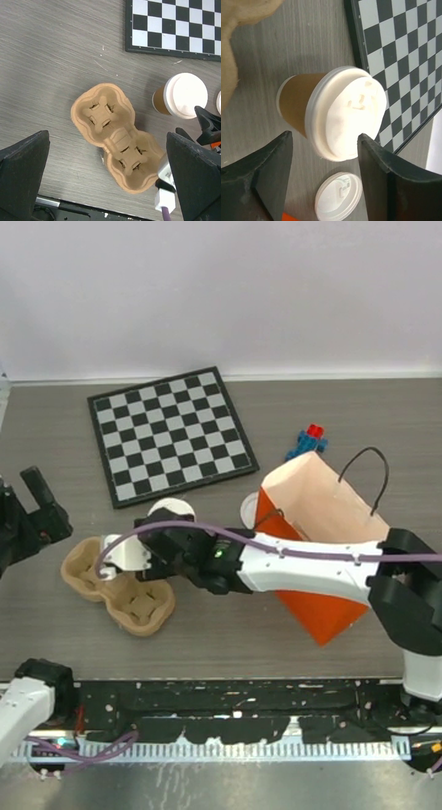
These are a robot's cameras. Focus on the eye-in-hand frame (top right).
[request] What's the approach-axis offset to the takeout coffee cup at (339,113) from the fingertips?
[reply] 23 millimetres
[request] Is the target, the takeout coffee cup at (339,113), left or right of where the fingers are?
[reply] right
